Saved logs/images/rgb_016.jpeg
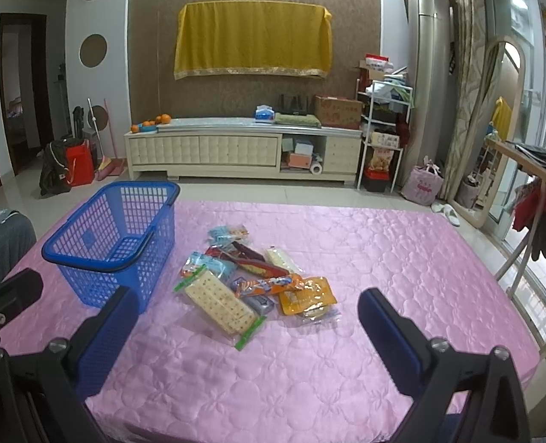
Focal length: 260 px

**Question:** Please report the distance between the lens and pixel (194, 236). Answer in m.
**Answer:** ~0.547 m.

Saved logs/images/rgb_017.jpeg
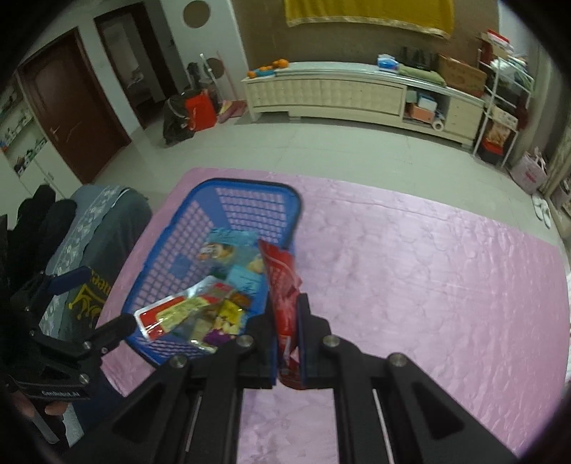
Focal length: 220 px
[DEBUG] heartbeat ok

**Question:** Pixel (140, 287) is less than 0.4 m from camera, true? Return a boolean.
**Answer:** True

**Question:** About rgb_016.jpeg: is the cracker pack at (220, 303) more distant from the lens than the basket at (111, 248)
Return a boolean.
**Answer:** False

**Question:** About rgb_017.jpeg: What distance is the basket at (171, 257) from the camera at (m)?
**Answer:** ~0.286 m.

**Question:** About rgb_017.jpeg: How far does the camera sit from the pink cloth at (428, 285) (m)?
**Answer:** ~0.295 m.

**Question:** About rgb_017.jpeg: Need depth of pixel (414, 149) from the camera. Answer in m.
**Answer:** ~1.099 m.

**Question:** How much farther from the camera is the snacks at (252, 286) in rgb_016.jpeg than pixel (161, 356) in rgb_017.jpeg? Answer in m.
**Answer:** 0.200 m.

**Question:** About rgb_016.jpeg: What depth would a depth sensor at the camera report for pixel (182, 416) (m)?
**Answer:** ~0.232 m.

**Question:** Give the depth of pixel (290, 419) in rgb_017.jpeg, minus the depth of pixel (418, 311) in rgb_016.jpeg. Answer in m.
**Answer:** -0.168 m.

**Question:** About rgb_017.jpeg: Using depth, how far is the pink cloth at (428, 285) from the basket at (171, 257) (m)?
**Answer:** ~0.398 m.

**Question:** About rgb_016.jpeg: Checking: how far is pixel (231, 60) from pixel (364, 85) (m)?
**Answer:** ~0.986 m.

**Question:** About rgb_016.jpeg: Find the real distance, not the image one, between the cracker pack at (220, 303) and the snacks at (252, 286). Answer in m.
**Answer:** ~0.056 m.

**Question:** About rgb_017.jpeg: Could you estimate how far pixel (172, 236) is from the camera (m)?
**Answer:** ~0.282 m.

